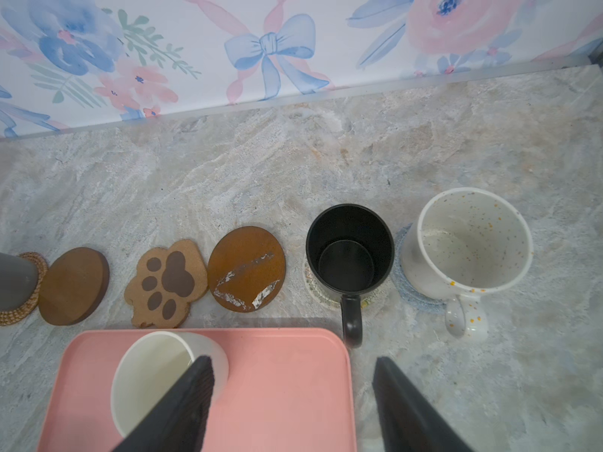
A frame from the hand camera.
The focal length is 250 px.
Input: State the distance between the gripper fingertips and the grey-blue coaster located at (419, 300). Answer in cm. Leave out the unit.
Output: 25.7
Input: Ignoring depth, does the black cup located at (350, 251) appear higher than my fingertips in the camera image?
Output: Yes.
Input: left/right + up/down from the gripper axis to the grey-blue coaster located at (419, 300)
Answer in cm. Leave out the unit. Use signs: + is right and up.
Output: (14.6, -12.2)
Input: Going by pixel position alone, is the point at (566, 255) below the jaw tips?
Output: No.
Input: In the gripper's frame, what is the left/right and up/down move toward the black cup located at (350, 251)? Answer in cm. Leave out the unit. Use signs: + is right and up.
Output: (6.8, -8.6)
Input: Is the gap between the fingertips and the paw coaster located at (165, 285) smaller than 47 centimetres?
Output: Yes.
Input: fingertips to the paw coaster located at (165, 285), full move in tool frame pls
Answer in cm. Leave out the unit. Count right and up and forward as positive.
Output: (-19.2, -15.0, 23.1)
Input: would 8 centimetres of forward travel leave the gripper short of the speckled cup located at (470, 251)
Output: Yes.
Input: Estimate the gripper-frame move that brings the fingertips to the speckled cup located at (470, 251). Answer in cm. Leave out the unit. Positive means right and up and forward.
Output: (20.3, -6.9, 19.3)
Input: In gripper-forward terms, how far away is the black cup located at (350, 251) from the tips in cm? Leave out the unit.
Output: 21.9
